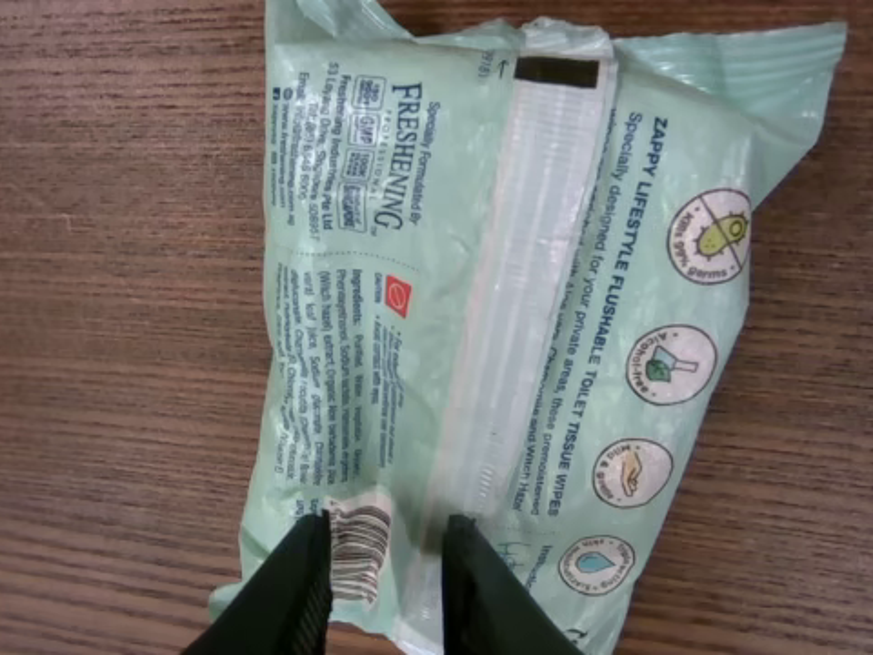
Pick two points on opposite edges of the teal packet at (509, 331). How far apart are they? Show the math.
Physical size ~ 7.2 cm
Edge pixels: (269, 320), (732, 343)
Size in pixels = sqrt((732 - 269)**2 + (343 - 320)**2) = 464 px
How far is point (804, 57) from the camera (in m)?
0.085
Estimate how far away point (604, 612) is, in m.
0.105
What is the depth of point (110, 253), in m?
0.129
